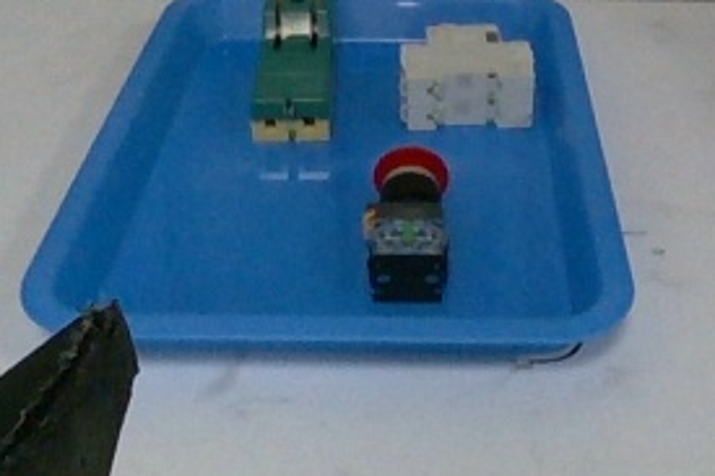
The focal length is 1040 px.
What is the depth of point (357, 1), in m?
0.693
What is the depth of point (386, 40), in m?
0.699
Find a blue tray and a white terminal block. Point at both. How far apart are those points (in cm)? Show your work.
Blue tray: at (219, 235), depth ≈ 53.0 cm
White terminal block: at (461, 74), depth ≈ 59.5 cm
Offset in the image plane ≈ 15.0 cm
Depth offset = 59.5 − 53.0 = 6.5 cm
Total distance = √(offset in the image plane² + depth offset²) = √(15.0² + 6.5²) = 16.3 cm
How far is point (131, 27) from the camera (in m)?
0.723
